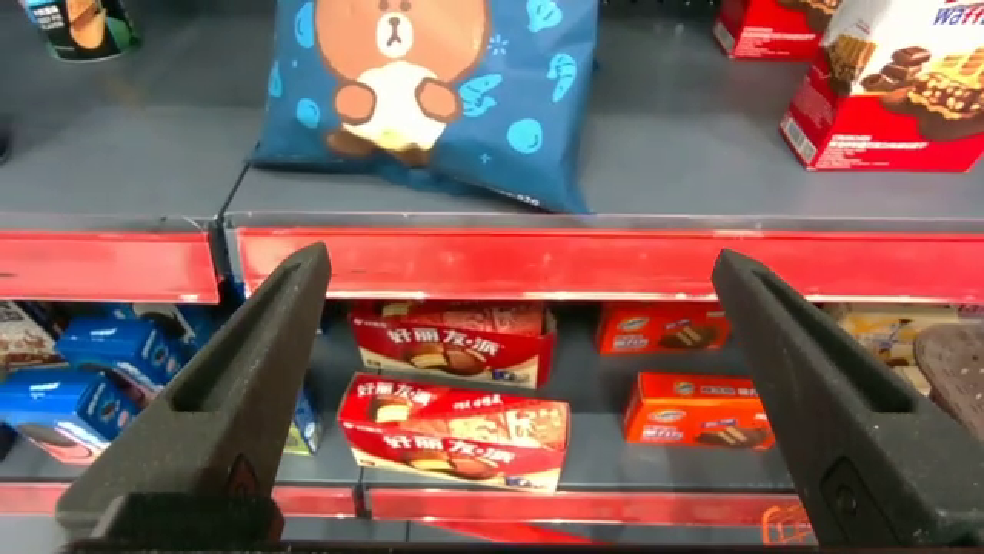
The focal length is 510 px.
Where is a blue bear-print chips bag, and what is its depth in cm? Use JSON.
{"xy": [428, 91], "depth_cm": 22.3}
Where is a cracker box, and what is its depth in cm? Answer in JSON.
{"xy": [463, 436], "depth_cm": 49.0}
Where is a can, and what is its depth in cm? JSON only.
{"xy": [86, 28], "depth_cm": 37.4}
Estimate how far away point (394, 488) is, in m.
0.558
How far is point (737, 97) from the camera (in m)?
0.349
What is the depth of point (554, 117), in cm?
23.0
